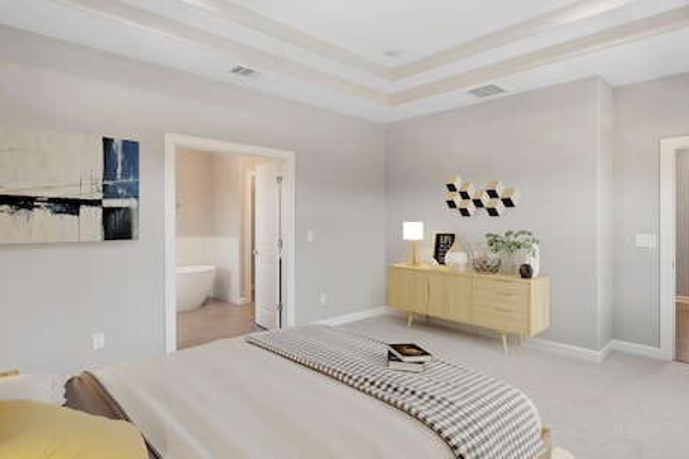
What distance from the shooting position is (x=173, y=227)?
12.4 ft

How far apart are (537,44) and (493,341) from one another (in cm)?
289

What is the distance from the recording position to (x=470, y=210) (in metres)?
4.78

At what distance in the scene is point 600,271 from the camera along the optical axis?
3.89 m

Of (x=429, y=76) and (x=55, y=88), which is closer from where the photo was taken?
(x=55, y=88)

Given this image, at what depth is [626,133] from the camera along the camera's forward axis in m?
4.02

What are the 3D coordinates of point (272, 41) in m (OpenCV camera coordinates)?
(-0.56, -1.50, 3.40)

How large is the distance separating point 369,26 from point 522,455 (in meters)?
3.04

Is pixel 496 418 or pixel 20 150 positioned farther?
pixel 20 150

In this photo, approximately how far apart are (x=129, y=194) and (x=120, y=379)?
6.55 ft

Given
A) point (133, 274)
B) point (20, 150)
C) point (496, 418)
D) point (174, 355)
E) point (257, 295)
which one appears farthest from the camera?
point (257, 295)

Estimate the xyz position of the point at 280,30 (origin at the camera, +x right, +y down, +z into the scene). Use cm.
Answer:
(-50, -156, 335)

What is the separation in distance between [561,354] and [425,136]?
2.86 m

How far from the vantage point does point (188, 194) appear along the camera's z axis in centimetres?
691

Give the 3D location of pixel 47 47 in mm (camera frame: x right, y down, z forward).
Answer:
(-2132, -1313, 3136)

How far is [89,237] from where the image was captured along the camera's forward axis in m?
3.31

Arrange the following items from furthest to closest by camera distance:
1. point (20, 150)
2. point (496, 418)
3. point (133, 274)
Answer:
point (133, 274) → point (20, 150) → point (496, 418)

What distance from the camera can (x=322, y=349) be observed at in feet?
7.40

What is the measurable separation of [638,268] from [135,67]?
483 cm

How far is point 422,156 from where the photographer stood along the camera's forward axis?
530 cm

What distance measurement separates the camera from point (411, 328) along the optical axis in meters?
5.01

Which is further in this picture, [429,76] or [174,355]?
[429,76]

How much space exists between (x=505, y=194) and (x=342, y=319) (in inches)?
93.8
